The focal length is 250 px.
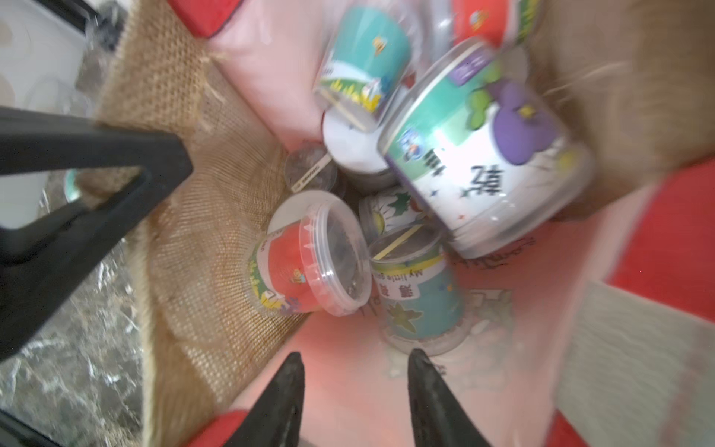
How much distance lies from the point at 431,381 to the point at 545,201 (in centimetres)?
9.6

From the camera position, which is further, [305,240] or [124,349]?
[124,349]

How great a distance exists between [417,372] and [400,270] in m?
0.08

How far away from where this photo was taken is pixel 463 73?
122 millimetres

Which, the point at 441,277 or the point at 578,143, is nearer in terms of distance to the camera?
the point at 578,143

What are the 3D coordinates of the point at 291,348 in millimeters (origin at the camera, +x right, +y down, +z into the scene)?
(-42, 77, 164)

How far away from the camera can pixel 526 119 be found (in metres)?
0.12

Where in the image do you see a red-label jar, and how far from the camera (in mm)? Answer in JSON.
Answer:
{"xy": [310, 263], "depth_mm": 136}

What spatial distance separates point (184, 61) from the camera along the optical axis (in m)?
0.11

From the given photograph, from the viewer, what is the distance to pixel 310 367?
0.16 metres

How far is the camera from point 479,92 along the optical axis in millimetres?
121

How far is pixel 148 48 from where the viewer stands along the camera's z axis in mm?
98

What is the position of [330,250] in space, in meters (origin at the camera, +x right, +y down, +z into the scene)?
(-0.015, 0.015, 0.143)

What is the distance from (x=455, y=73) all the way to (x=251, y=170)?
140 mm

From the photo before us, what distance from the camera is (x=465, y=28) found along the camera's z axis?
14.0 cm

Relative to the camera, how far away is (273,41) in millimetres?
152

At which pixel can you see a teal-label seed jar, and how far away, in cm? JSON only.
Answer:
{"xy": [414, 294], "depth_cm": 15.7}

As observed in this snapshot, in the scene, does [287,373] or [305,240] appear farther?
[305,240]

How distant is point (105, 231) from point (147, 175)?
22 millimetres

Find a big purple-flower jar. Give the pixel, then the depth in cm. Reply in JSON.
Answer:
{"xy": [487, 155], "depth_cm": 12.0}
